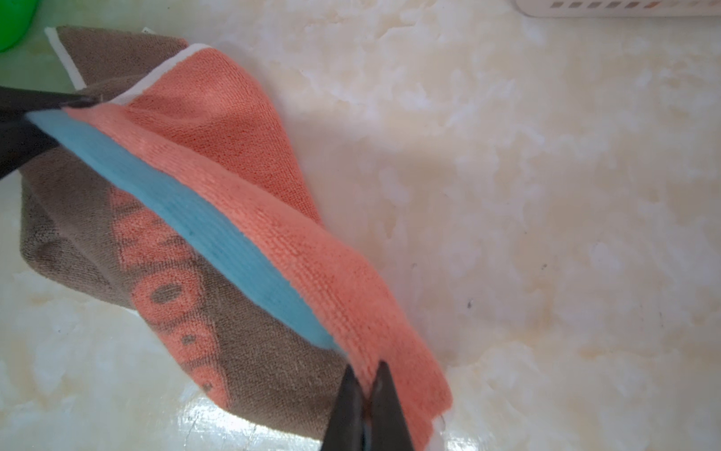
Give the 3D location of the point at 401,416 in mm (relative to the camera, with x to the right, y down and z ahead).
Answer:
(10, 42, 73)

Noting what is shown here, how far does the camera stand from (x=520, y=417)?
17.1 centimetres

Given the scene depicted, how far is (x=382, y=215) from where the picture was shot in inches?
7.49

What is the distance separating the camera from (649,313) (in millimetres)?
169

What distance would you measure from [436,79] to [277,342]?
7.13 inches

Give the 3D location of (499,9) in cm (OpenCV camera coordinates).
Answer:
(9.5, -13.8, 19.6)

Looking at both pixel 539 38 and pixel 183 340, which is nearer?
pixel 183 340

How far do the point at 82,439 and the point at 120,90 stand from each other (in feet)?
0.667

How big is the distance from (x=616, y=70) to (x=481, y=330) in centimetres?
17.7

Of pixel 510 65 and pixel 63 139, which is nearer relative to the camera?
pixel 63 139

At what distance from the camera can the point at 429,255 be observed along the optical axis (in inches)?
7.28

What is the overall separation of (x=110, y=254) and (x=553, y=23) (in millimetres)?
304

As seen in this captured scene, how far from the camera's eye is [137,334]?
199 millimetres

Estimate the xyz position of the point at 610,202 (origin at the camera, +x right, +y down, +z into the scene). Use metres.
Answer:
(0.151, -0.013, 0.177)

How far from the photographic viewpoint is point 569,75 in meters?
0.187

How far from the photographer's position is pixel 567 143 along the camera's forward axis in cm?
18.3

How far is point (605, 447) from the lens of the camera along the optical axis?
0.543 feet

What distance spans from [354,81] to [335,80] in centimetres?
1.3

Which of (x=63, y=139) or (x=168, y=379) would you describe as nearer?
(x=63, y=139)

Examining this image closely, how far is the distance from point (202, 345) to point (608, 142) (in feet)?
0.863

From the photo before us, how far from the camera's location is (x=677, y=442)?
0.162 m
